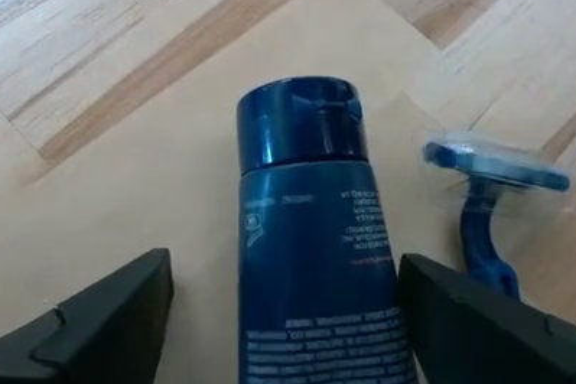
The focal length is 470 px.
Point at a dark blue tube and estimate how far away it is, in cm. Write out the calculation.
Position in the image: (319, 313)
Opposite edges: (239, 266), (395, 266)
Apparent size = 395 − 239 = 156 px
Real size ≈ 3.0 cm
Depth = focal length × real size ÷ apparent size = 470 × 3.0 ÷ 156 = 9.0 cm
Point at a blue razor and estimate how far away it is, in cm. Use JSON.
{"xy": [488, 197], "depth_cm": 11.5}
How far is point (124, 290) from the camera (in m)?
0.083
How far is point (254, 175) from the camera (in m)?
0.094
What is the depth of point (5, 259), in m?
0.103
